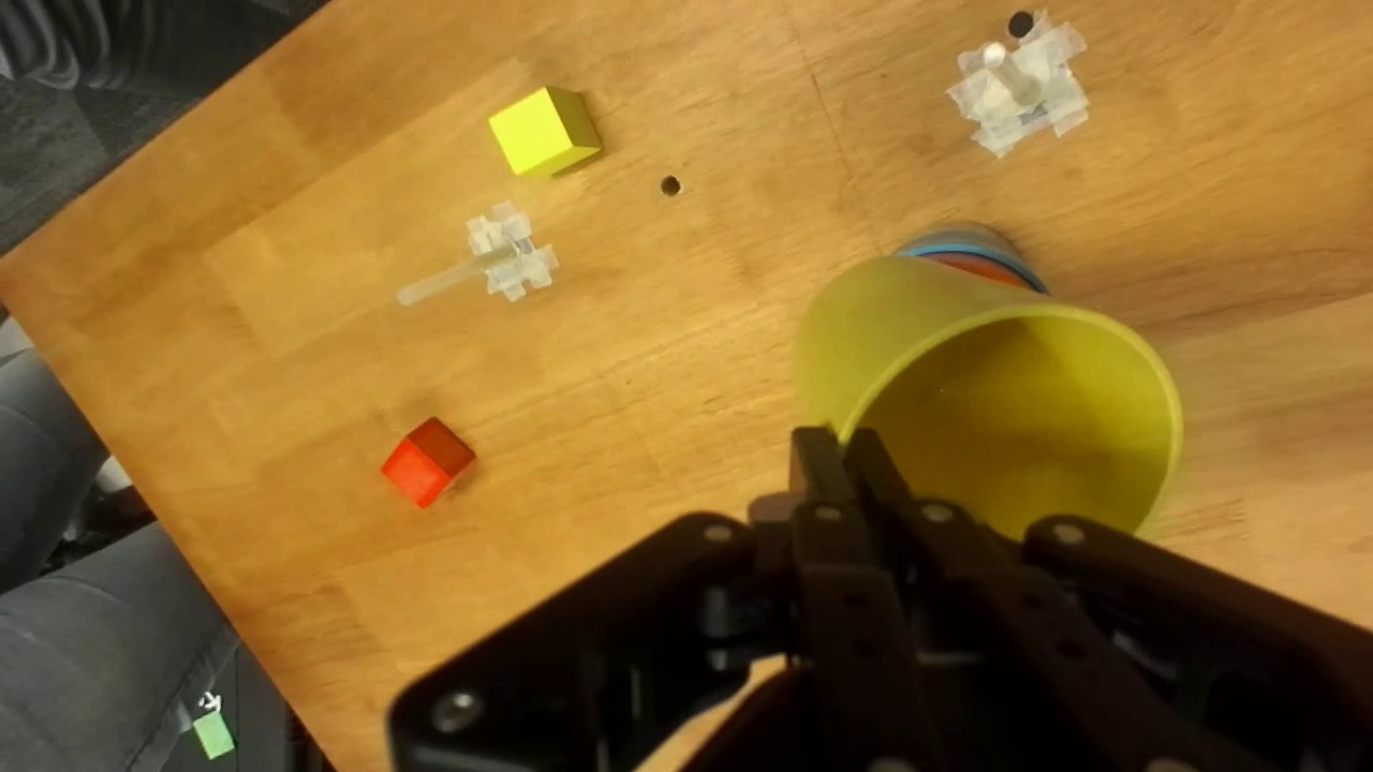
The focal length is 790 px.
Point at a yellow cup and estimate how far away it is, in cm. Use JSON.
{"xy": [1013, 392], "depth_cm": 21.5}
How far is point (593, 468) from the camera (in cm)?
46.0
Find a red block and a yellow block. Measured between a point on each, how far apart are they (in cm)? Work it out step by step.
Red block: at (431, 457), depth ≈ 46.4 cm
Yellow block: at (545, 132), depth ≈ 35.3 cm
Offset in the image plane ≈ 17.8 cm
Depth offset = 46.4 - 35.3 = 11.1 cm
Total distance = √(offset in the image plane² + depth offset²) = √(17.8² + 11.1²) = 21.0 cm
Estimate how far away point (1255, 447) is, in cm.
33.6
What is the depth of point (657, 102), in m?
0.36
